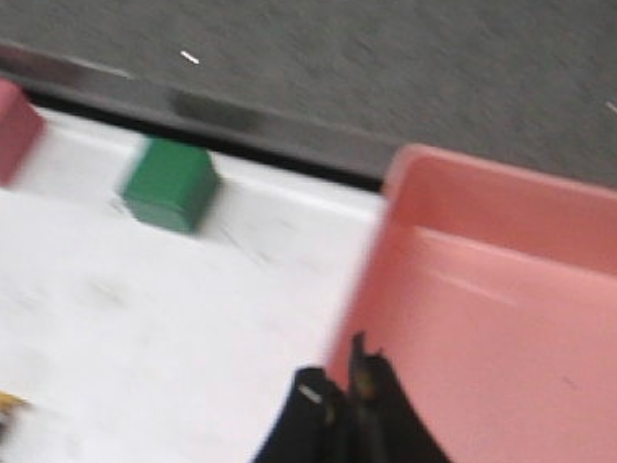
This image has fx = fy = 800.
Straight-line distance, the surface at (399, 87) to the surface at (474, 281)?
=> About 5.5 in.
Straight-line distance, the surface at (197, 377) to the surface at (43, 103)?
=> About 10.1 in.
Straight-line distance, the surface at (118, 227) to the surface at (137, 74)?
=> About 4.7 in.
I want to know how far the surface at (43, 103) is from the camera.
=> Depth: 24.9 in.
Estimate depth: the surface at (474, 281).
=> Roughly 21.1 in from the viewpoint.
How far off is the surface at (118, 227) from whoever took this picture?
=> Around 22.9 in.
